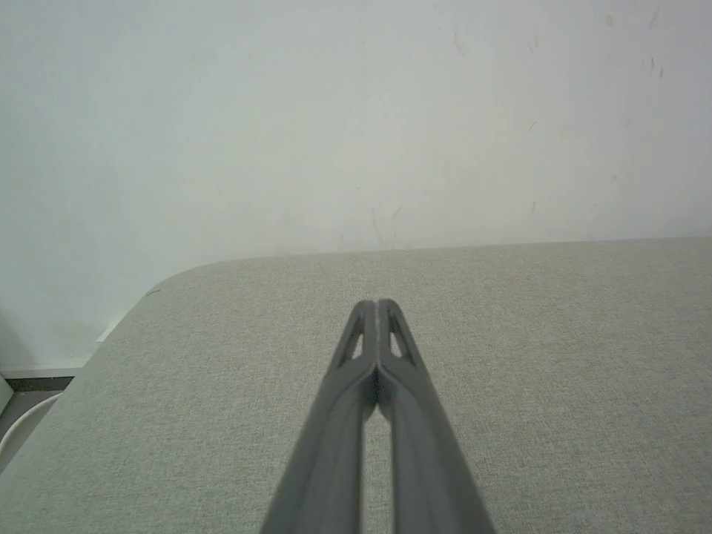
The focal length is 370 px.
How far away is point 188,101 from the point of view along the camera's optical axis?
0.525m

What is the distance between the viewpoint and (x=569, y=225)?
2.009 feet

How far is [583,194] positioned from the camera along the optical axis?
0.580m

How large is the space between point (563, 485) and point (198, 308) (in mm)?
357

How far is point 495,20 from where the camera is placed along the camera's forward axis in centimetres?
44.2

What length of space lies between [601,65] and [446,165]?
255 mm

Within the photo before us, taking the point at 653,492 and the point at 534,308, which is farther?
the point at 534,308

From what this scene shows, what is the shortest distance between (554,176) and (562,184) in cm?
2.2

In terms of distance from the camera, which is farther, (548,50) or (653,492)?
(548,50)

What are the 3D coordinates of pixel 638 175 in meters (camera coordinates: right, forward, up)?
(0.471, 0.555, 0.153)

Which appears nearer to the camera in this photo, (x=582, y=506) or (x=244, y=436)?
(x=582, y=506)

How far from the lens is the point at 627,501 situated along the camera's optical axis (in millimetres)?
182

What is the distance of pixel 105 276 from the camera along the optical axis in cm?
69.9

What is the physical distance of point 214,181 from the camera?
23.42 inches

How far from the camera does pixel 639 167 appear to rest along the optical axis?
0.548 metres

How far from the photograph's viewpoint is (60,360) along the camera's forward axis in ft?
2.651

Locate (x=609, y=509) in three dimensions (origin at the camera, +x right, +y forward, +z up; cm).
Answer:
(13.5, 18.1, -13.1)

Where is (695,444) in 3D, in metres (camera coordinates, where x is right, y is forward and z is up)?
(0.205, 0.197, -0.109)

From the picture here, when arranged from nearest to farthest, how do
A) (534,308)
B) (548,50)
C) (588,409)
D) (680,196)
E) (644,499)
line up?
(644,499)
(588,409)
(534,308)
(548,50)
(680,196)

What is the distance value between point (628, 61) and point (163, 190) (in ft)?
2.380

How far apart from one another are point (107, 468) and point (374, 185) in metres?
0.472

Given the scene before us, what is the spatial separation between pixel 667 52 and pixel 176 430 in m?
0.721

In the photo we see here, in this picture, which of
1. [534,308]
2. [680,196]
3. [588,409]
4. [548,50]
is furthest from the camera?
[680,196]
